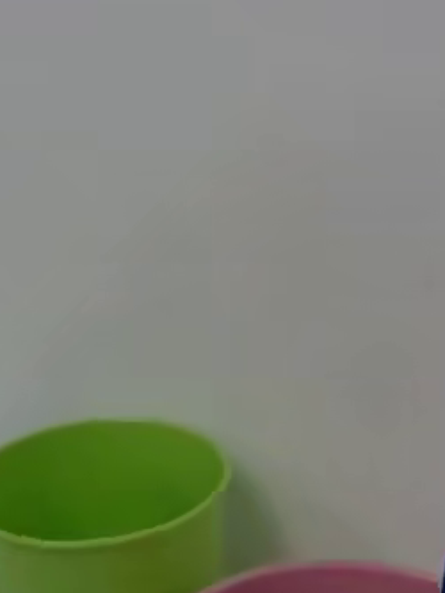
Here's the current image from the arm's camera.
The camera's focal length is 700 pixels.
Quick one: the spot at column 86, row 430 or the spot at column 406, row 545, which is farther out from the camera? spot at column 86, row 430
Give me the depth of the spot at column 346, row 508. (Unit: centimetres) Number only. 43.1
Given the spot at column 271, row 9 and the spot at column 314, row 584, return the one closer to the camera. spot at column 314, row 584
Range to the spot at column 258, row 289 in centimetres? Number only. 43.7
How far does the spot at column 435, row 522 lie from the point of view of this shot in centimetres? Number only. 39.9
